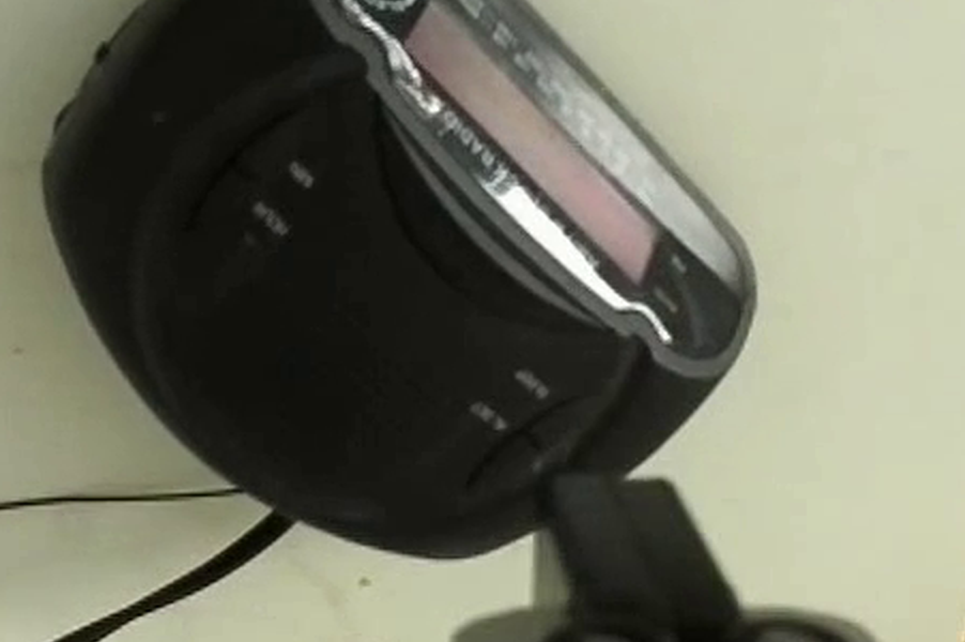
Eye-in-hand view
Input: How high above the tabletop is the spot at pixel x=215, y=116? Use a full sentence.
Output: The spot at pixel x=215, y=116 is 0.046 m above the tabletop.
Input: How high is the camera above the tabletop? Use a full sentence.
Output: The lens's height over the tabletop is 0.317 m.
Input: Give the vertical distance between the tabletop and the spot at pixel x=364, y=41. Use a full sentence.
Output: Relative to the tabletop, the height of the spot at pixel x=364, y=41 is 0.043 m.
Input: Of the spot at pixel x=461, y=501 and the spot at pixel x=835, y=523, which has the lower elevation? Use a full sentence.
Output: Of the spot at pixel x=461, y=501 and the spot at pixel x=835, y=523, the spot at pixel x=835, y=523 is lower.
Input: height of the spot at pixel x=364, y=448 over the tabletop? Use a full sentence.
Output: Relative to the tabletop, the height of the spot at pixel x=364, y=448 is 0.049 m.
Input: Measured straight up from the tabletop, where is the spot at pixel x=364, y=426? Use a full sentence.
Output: The spot at pixel x=364, y=426 is 0.049 m above the tabletop.
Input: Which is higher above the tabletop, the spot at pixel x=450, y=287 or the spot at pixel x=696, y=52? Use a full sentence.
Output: The one that's higher is the spot at pixel x=450, y=287.
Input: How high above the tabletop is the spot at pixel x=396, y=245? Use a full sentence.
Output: The spot at pixel x=396, y=245 is 0.051 m above the tabletop.
